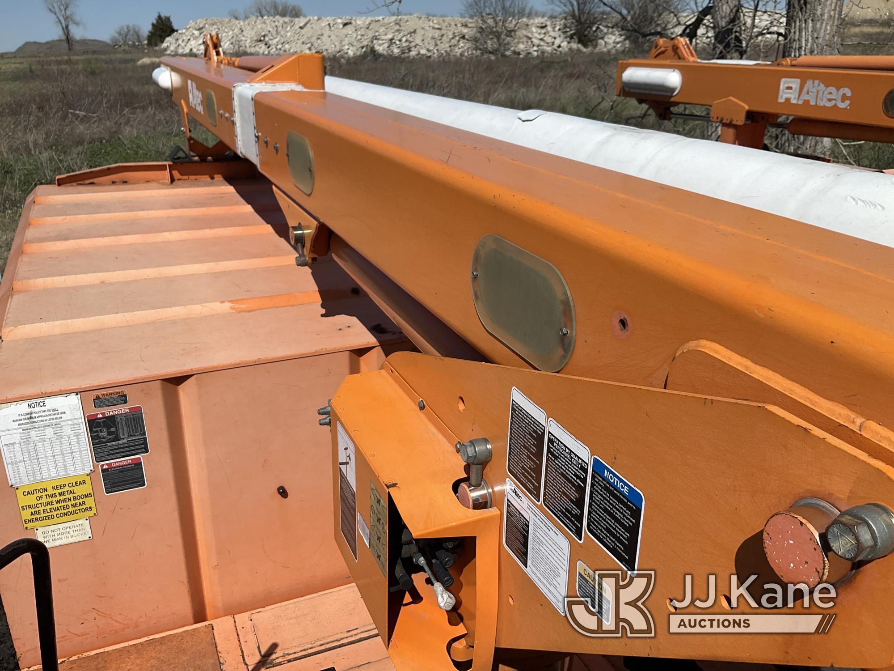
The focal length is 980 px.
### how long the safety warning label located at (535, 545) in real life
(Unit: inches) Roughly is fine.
I'd guess 10 in.

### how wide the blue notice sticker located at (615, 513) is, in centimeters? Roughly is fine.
That'd be about 9 cm.

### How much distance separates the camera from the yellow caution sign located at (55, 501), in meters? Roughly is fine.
The yellow caution sign located at (55, 501) sits about 2.79 m away.

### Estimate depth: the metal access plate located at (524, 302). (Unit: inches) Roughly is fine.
It's about 64 in away.

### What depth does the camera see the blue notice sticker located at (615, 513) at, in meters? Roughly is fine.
About 1.52 m.

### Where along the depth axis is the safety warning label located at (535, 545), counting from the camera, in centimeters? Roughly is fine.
The camera is 174 cm from the safety warning label located at (535, 545).

